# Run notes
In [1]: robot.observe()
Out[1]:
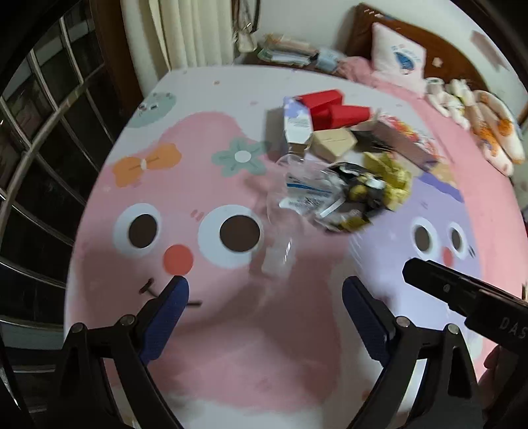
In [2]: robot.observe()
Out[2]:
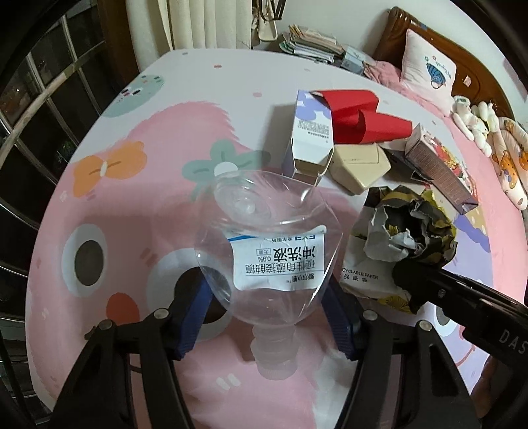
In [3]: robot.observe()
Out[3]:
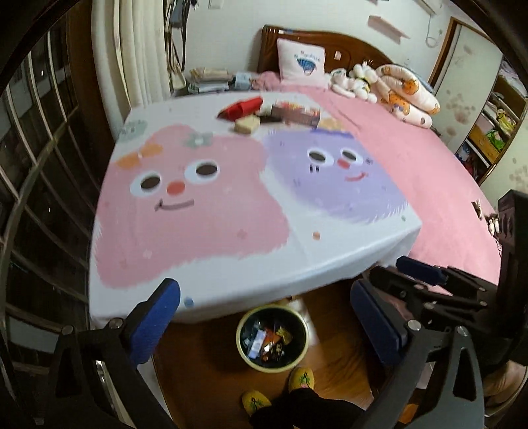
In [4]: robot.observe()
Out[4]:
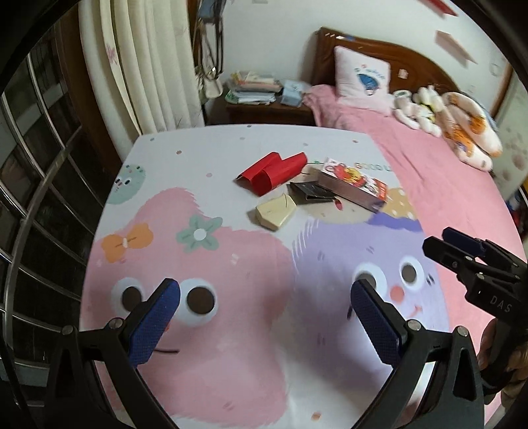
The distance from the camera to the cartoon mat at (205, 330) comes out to 234 mm.
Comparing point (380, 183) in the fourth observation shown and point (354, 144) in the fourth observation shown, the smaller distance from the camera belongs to point (380, 183) in the fourth observation shown.
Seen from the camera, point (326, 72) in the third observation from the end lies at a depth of 277 mm.
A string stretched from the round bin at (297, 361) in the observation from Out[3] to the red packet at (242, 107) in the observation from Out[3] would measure 752 mm.
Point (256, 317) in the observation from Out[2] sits 95 mm from the camera.
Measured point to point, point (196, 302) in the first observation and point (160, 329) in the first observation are 106 mm apart.
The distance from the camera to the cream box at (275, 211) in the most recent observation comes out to 310 mm.
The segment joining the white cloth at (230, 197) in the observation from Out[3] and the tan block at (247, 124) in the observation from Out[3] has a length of 216 mm.
